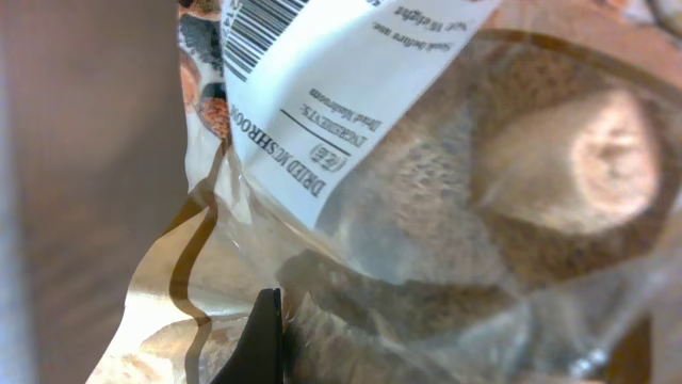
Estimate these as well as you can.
How far back from the lens is the spot at <127, 26>?
[A] 206 millimeters [B] 320 millimeters [C] 496 millimeters [D] 768 millimeters
[A]
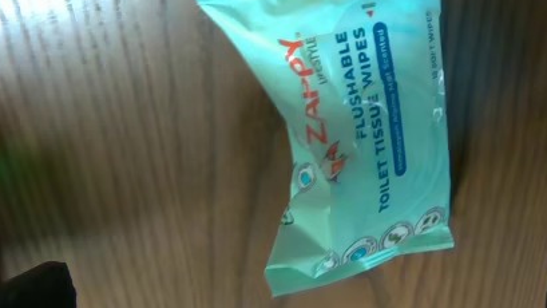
How far back from the lens is the spot at <444, 292>?
[A] 107 millimeters [B] 1002 millimeters [C] 225 millimeters [D] 475 millimeters
[C]
